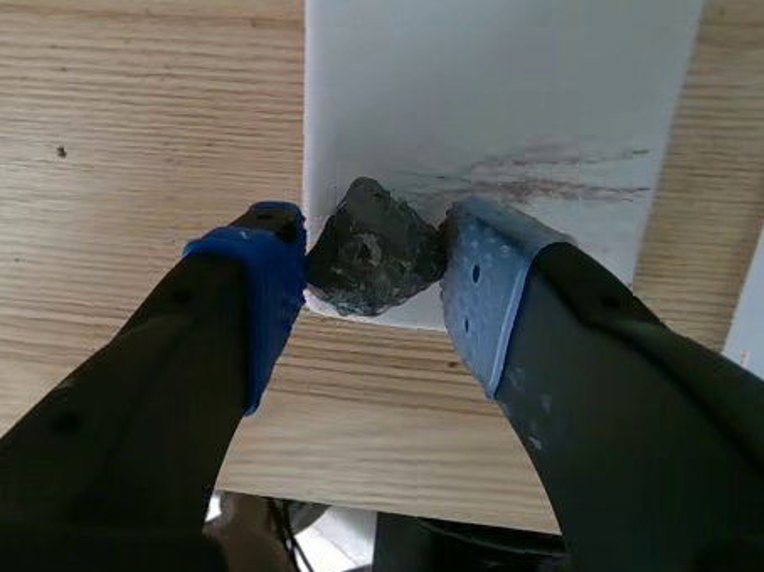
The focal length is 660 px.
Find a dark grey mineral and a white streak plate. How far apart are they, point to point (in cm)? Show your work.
Dark grey mineral: at (362, 241), depth ≈ 12.6 cm
White streak plate: at (514, 31), depth ≈ 10.3 cm
Difference across the image ≈ 4.0 cm
Depth difference = 12.6 - 10.3 = 2.3 cm
Distance = √(difference across the image² + depth difference²) = √(4.0² + 2.3²) = 4.6 cm
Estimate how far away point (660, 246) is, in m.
0.128
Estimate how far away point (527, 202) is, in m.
0.116
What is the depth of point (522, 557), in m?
0.408
